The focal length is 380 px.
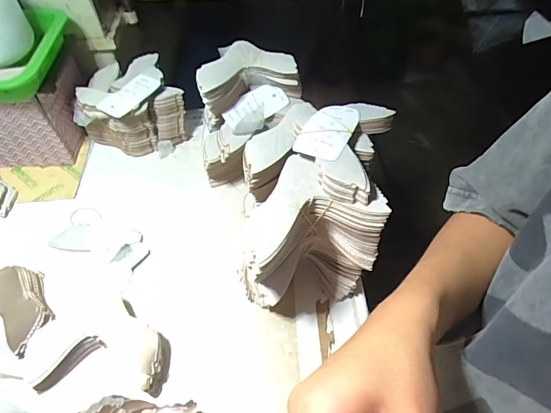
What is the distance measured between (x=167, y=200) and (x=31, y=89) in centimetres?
24.6

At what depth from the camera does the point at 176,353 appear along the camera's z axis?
0.484 metres

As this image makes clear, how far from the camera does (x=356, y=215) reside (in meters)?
0.400

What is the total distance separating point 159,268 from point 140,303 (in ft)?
0.194

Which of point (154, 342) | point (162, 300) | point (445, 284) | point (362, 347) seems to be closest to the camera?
point (362, 347)

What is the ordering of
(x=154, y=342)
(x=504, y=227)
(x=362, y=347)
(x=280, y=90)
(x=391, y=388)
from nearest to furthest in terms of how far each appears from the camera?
1. (x=391, y=388)
2. (x=362, y=347)
3. (x=504, y=227)
4. (x=154, y=342)
5. (x=280, y=90)

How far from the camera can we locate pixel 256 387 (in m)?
0.461

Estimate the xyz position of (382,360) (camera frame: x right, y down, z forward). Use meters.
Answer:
(0.061, 0.087, 0.217)

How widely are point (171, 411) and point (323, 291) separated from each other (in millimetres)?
238

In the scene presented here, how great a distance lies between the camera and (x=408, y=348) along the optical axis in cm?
22.2

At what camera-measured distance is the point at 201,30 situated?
100.5 centimetres

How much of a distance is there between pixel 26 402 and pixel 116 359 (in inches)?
4.17

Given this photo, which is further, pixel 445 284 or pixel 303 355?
pixel 303 355

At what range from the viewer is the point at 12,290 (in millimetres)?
494

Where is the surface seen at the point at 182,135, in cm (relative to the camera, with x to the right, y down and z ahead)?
(-17.0, -12.9, 69.7)

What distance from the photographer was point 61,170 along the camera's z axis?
0.663 m

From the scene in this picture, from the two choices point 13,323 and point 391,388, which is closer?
point 391,388

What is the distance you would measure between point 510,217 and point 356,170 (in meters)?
0.143

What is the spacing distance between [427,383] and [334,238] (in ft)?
0.842

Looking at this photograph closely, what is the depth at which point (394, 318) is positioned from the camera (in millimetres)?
246

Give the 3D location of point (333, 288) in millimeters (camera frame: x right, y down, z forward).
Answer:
(79, 111, 516)

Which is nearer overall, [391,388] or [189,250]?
[391,388]

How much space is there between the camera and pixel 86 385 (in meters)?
0.449
